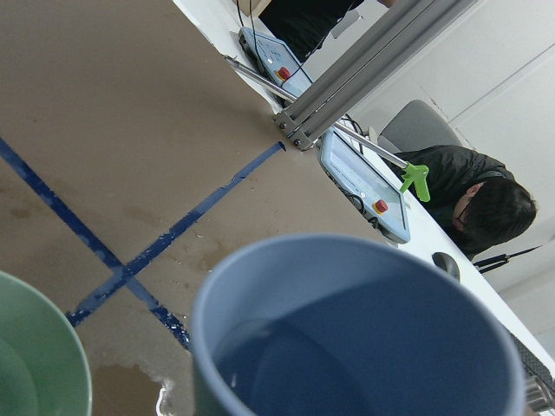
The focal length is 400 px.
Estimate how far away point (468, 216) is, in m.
1.306
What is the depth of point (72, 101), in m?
0.341
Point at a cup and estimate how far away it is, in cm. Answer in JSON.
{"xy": [313, 324], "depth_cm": 16.0}
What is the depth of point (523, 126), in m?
2.244
